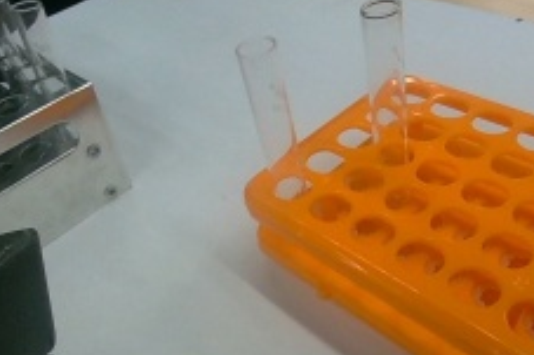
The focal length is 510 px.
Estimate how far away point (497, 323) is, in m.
0.168
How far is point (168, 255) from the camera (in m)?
0.277
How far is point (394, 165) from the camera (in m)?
0.233
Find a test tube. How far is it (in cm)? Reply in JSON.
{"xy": [257, 52], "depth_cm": 18.2}
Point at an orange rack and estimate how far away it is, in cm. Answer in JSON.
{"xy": [422, 233], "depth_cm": 19.9}
